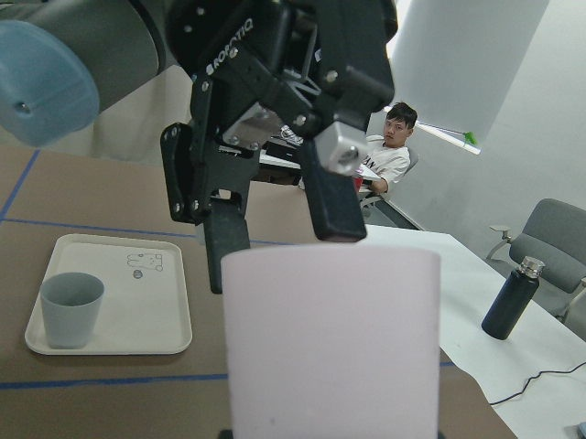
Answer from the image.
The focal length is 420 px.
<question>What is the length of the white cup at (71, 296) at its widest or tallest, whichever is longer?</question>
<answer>roughly 4.0 inches</answer>
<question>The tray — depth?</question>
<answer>roughly 26.3 inches</answer>
